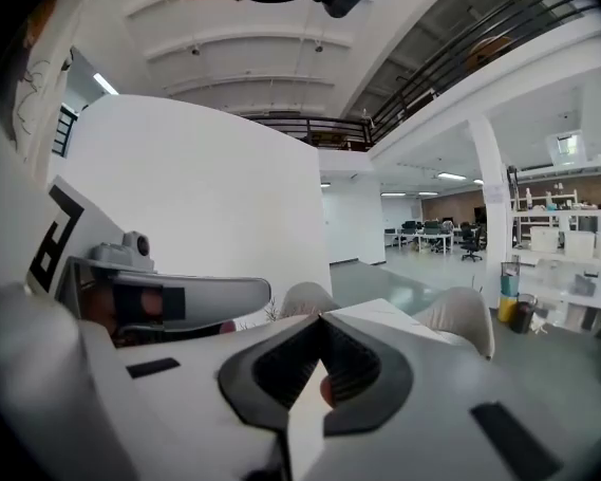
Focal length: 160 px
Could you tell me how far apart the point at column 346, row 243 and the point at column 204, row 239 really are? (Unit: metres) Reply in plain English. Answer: The Euclidean distance from the point at column 346, row 243 to the point at column 204, row 239 measures 3.80 m.
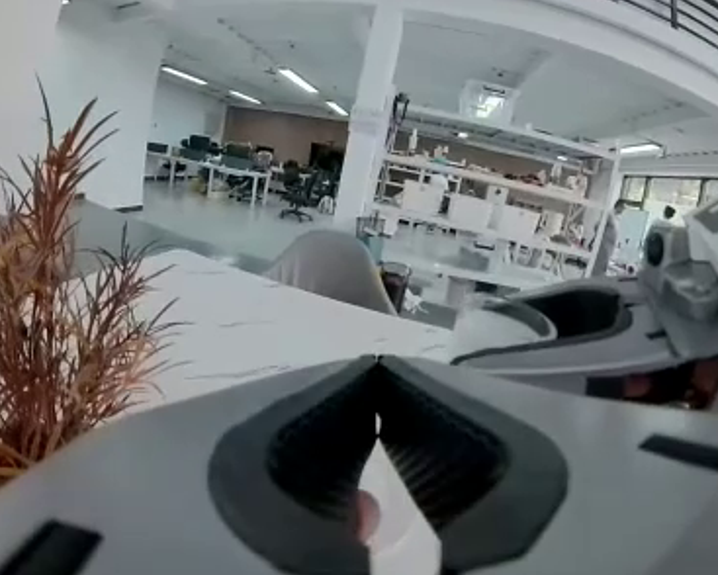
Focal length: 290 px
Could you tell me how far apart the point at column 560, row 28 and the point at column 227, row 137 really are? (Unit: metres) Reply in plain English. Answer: The Euclidean distance from the point at column 560, row 28 to the point at column 227, row 137 measures 4.85 m.
